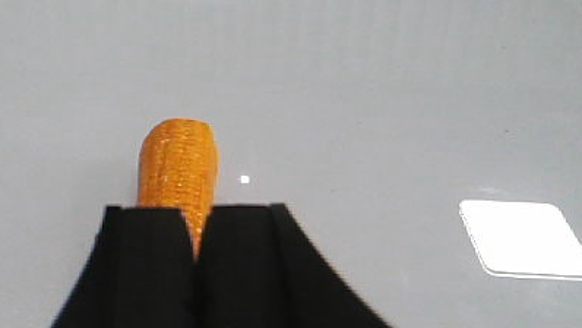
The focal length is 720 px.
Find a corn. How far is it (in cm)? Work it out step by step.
Location: (177, 164)
Edges: (139, 179), (214, 190)
Apparent size = √((214 − 139)² + (190 − 179)²) = 76 px
Actual size ≈ 3.9 cm
Depth = focal length × actual size ÷ apparent size = 720 × 3.9 ÷ 76 = 36.9 cm
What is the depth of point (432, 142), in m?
0.475
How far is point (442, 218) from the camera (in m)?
0.406
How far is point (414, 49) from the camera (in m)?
0.605
